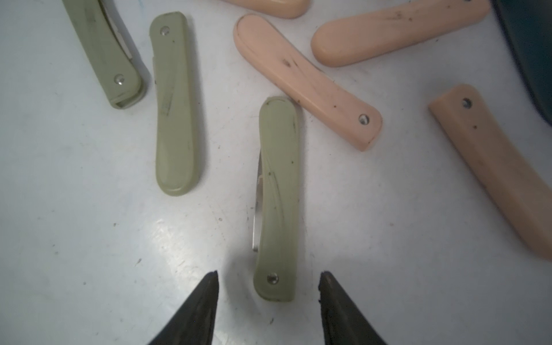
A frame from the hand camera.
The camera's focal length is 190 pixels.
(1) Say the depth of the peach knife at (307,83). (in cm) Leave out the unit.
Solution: 10.5
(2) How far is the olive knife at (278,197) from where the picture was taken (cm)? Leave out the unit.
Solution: 9.9
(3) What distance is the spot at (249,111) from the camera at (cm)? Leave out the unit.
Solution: 11.4
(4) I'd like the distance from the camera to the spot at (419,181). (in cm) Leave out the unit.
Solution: 10.7
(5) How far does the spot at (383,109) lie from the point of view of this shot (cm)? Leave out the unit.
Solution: 11.2
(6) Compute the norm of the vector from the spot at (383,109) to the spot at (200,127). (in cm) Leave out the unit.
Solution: 10.7
